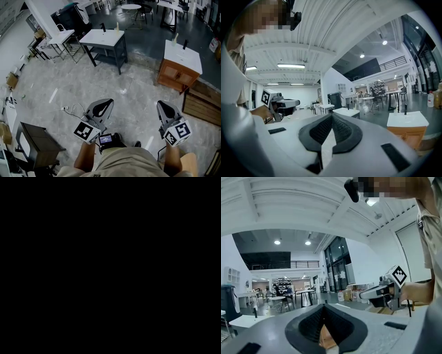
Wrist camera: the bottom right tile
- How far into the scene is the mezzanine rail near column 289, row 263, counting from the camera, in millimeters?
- about 6548 mm
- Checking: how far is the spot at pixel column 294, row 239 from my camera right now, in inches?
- about 259 in
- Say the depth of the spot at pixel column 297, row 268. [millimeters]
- about 6333 mm
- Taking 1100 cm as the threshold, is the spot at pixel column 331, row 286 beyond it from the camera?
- no
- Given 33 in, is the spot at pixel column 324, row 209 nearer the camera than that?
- no
